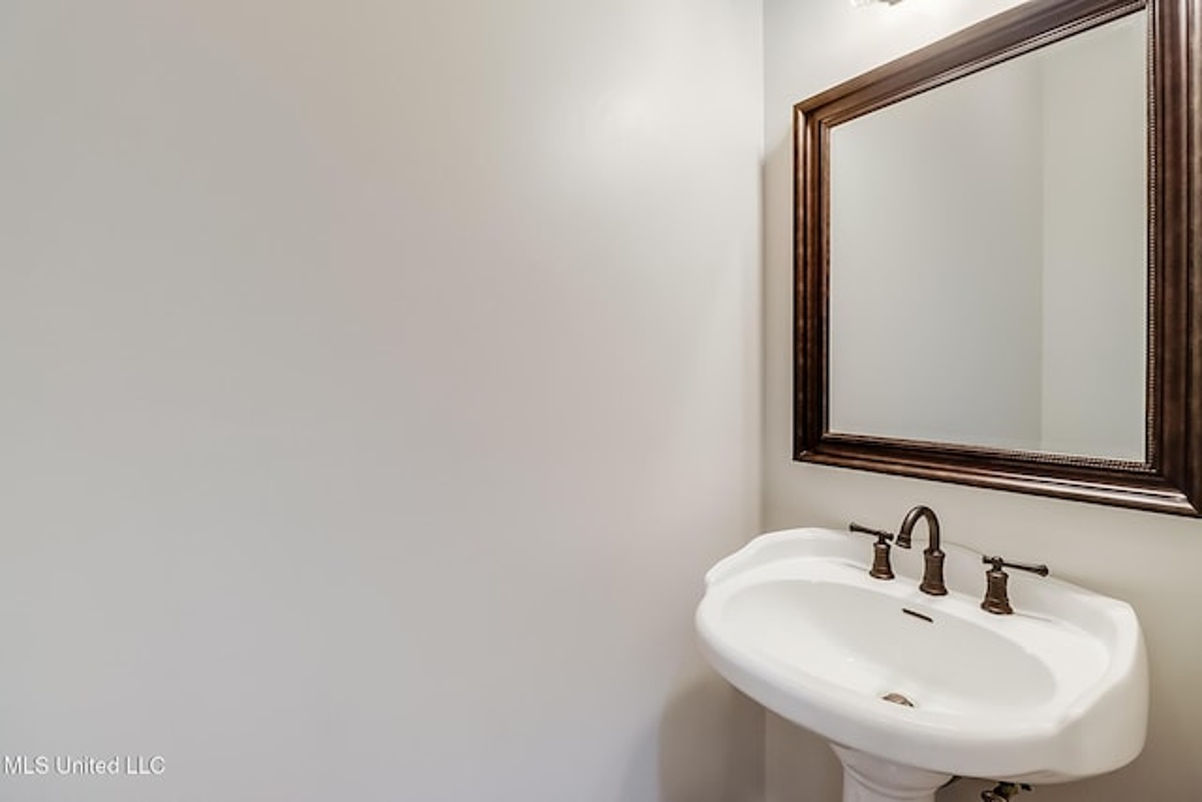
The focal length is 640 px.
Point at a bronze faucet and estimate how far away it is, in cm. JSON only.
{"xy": [928, 553], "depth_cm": 96.3}
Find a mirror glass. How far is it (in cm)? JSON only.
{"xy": [998, 256], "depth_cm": 95.5}
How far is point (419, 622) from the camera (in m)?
0.92
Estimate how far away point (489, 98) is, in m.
0.95
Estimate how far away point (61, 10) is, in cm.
72.0
